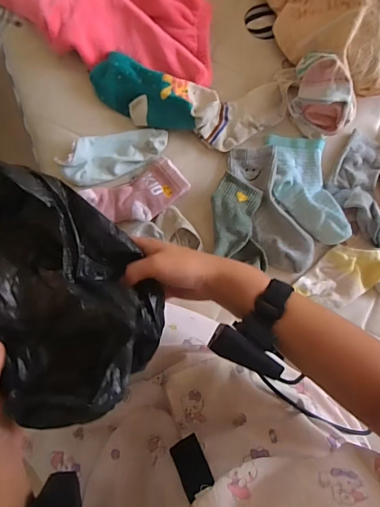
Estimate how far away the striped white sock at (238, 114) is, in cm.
60.6
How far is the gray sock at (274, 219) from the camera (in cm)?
59.2
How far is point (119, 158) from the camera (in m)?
0.583
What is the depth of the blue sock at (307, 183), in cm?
59.5
